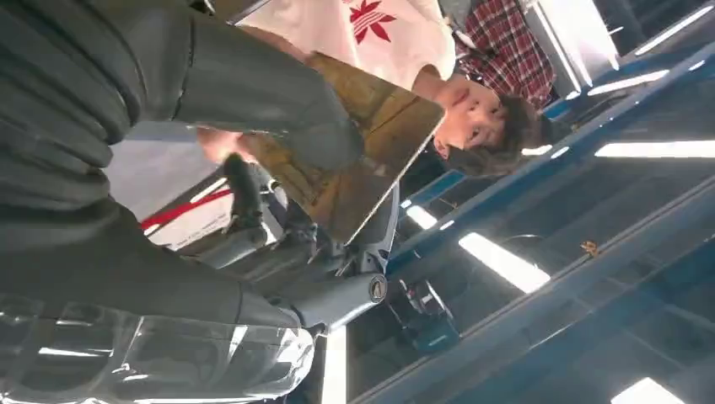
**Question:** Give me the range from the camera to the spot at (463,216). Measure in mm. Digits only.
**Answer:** 4292

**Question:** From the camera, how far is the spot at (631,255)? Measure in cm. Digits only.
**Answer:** 232.9

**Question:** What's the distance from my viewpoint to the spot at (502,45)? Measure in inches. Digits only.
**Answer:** 82.2

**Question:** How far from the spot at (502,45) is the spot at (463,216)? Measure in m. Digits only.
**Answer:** 2.481

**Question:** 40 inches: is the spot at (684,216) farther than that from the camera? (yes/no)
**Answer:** yes

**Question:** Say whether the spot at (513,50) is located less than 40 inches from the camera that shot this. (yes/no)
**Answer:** no

